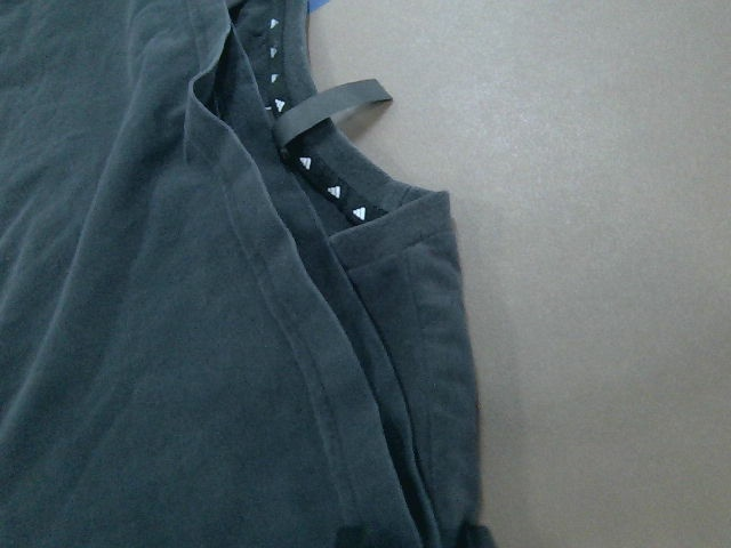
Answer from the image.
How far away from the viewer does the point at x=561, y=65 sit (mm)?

Its depth is about 207 mm.

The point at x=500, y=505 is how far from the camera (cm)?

The point at x=500, y=505 sits about 15.3 cm away.

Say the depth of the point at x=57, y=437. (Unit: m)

0.208 m, roughly.

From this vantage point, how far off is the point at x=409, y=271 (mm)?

Depth: 181 mm.

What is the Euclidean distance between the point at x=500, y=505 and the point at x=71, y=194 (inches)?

approx 9.9 in

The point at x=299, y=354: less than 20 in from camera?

yes

